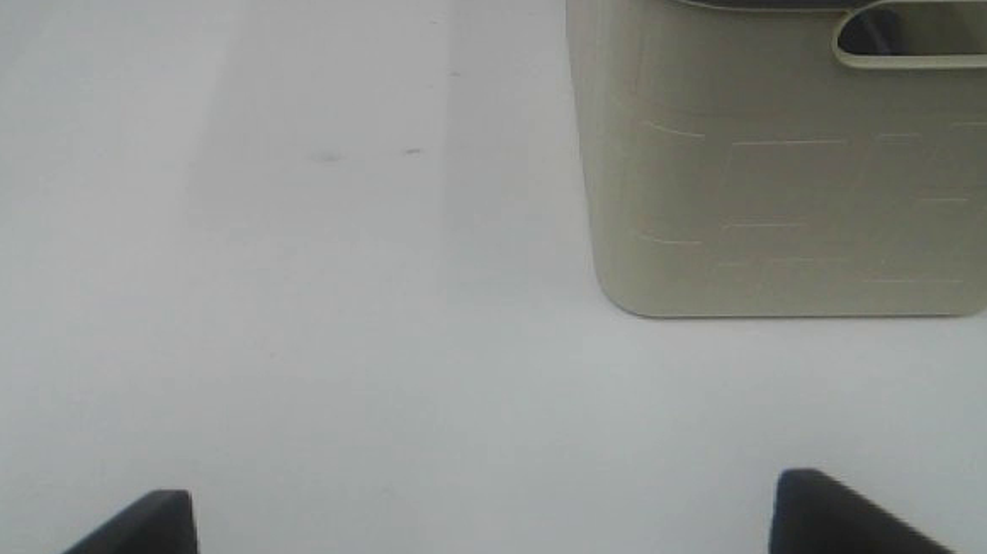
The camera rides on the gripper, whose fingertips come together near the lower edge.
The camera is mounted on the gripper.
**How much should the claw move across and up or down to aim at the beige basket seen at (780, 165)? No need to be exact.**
Right 13 cm, up 1 cm.

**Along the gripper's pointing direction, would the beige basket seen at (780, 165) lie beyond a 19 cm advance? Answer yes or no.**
Yes.

